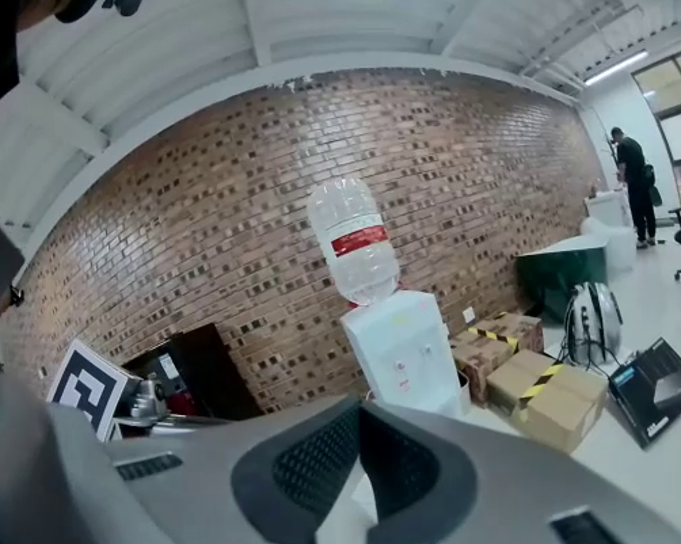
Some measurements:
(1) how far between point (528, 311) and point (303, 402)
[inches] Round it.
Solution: ~75 in
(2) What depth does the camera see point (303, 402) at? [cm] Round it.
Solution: ~111 cm
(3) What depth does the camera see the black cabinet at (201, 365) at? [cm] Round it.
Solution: ~79 cm
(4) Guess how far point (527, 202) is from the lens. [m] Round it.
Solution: ~1.37 m
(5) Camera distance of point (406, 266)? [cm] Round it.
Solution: ~121 cm
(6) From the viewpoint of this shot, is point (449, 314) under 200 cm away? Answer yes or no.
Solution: Yes
